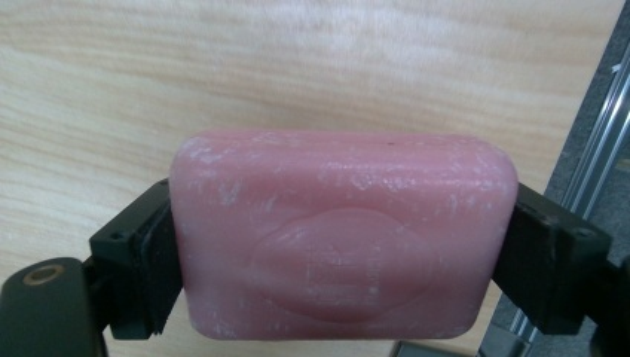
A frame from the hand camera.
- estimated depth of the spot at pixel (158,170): 124 millimeters.
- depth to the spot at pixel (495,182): 65 millimeters.
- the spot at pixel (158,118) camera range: 118 millimeters.
